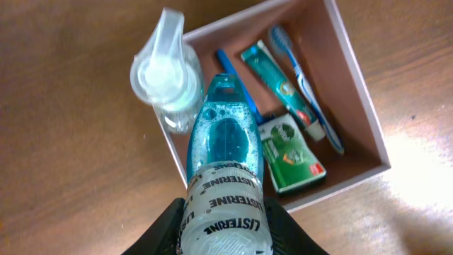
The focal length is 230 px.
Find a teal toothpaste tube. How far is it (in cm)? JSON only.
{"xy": [257, 57], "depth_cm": 30.2}
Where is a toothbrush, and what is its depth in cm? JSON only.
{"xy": [279, 38], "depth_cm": 29.7}
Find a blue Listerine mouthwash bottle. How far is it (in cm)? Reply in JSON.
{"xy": [224, 229], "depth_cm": 6.9}
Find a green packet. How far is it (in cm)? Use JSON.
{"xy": [296, 167], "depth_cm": 25.4}
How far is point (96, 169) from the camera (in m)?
0.32
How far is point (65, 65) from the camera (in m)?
0.31
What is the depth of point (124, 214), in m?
0.32
